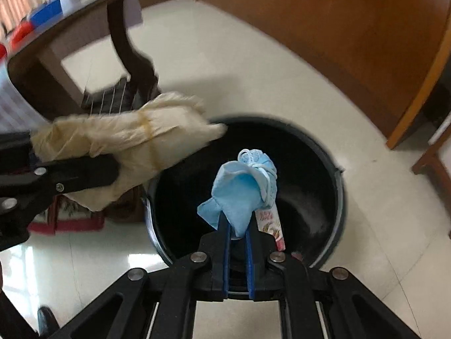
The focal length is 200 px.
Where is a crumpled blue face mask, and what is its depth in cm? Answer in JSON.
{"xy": [242, 190], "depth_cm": 10.9}
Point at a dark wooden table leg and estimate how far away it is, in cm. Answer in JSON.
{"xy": [121, 46], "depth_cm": 48.0}
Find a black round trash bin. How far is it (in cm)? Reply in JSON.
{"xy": [316, 174], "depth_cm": 27.0}
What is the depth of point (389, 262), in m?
0.35
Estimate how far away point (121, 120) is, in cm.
10.4
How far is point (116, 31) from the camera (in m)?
0.43
